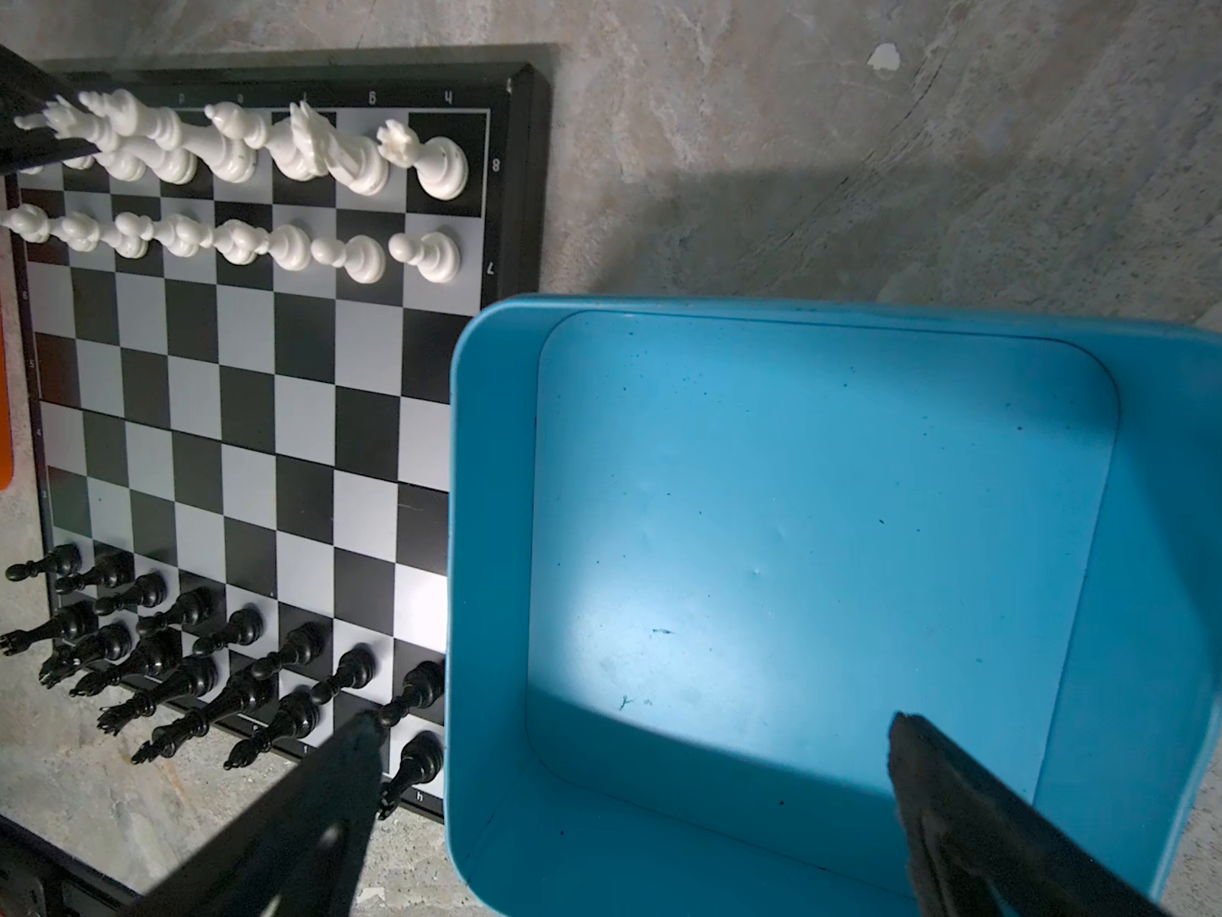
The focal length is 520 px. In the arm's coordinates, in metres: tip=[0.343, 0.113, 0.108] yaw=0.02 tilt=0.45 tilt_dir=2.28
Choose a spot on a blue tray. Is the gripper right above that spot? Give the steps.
Blue tray: pixel (482, 475)
Going straight down, the gripper lands at: (704, 563)
Error right in the image: about -0.065 m
Error up in the image: about 0.034 m
Image right, in the arm's axes = (cos(yaw), sin(yaw)) = (cos(0.02), sin(0.02)) = (1.000, 0.020)
Image up, in the arm's axes = (-sin(yaw), cos(yaw)) = (-0.020, 1.000)
Move = error right * image right + error up * image up = -0.065 * (1.000, 0.020) + 0.034 * (-0.020, 1.000) = (-0.066, 0.033) m
Goal = tip + move = (0.343, 0.113) + (-0.066, 0.033) = (0.277, 0.146) m
Length of the move = sqrt((-0.066)^2 + 0.033^2) = 0.074 m
Lined up (within 0.02 m)? 0.074 >= 0.02, so no
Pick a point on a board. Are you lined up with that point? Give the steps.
Board: pixel (234, 380)
Going straight down, the gripper lands at: (704, 563)
Error right in the image: about -0.203 m
Error up in the image: about 0.062 m
Image right, in the arm's axes = (cos(yaw), sin(yaw)) = (cos(0.02), sin(0.02)) = (1.000, 0.020)
Image up, in the arm's axes = (-sin(yaw), cos(yaw)) = (-0.020, 1.000)
Move = error right * image right + error up * image up = -0.203 * (1.000, 0.020) + 0.062 * (-0.020, 1.000) = (-0.204, 0.058) m
Goal = tip + move = (0.343, 0.113) + (-0.204, 0.058) = (0.139, 0.171) m
Length of the move = sqrt((-0.204)^2 + 0.058^2) = 0.212 m
Lined up (within 0.02 m)? 0.212 >= 0.02, so no
